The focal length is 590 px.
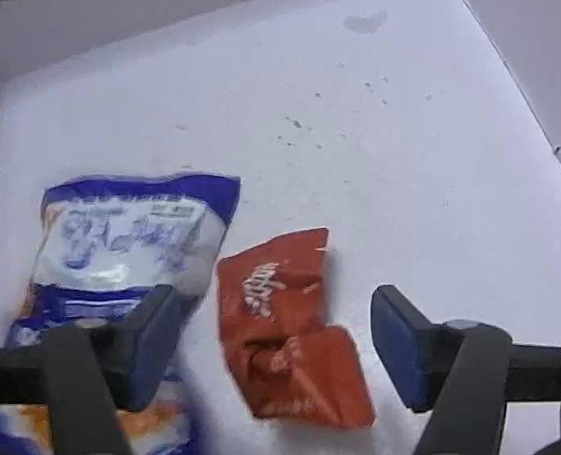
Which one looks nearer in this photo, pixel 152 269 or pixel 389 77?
pixel 152 269

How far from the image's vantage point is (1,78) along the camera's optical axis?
357 mm

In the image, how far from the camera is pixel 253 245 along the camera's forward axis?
0.923 feet

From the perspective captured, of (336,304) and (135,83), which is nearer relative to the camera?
(336,304)

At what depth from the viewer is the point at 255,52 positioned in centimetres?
33.4

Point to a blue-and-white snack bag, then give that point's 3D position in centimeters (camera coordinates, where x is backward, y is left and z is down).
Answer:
[130,238], at (-26.3, 6.8, 0.6)

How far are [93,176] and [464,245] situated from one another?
0.633ft

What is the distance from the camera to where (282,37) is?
33.5 centimetres

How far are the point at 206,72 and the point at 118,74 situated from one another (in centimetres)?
5.8

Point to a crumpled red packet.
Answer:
(290, 326)

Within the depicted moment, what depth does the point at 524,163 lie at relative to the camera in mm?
273

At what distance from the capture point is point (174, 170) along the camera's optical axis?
0.31m

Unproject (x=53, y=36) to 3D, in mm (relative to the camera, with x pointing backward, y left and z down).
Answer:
(-341, 144, -118)

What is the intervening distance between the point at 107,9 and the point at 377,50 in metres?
0.17

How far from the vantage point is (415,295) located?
0.26m

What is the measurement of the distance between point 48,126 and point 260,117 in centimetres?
13.3

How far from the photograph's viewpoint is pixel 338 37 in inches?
12.93

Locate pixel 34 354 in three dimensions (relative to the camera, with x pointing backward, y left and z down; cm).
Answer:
(-9.0, 4.0, 2.1)

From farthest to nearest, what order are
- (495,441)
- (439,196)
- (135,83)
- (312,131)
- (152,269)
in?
(135,83) → (312,131) → (439,196) → (152,269) → (495,441)
